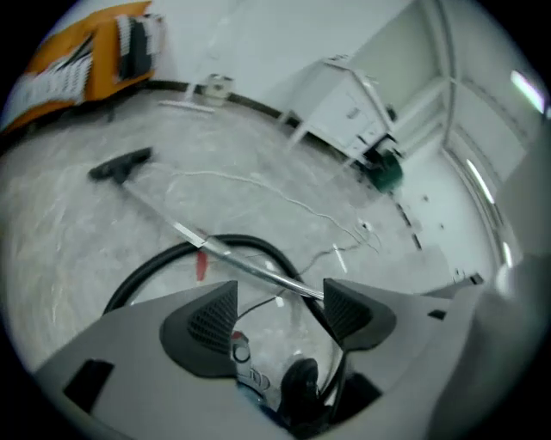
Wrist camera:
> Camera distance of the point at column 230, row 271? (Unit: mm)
364mm
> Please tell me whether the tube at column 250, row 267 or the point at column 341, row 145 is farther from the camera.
the point at column 341, row 145
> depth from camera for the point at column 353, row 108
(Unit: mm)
819mm
